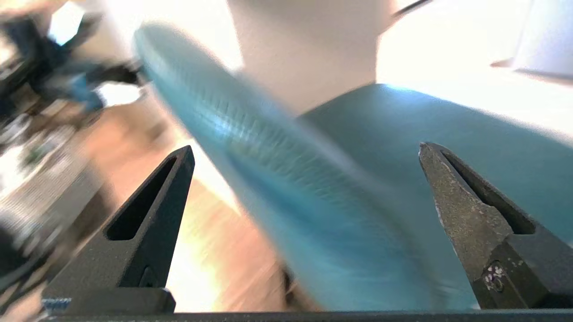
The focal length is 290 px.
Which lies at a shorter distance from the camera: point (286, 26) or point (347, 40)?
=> point (286, 26)
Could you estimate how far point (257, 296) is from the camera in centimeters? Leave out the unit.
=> 90.7
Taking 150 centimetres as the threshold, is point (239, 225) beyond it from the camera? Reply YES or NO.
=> NO
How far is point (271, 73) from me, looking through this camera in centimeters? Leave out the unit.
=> 75.0
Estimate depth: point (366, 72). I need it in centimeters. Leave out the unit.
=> 102.2
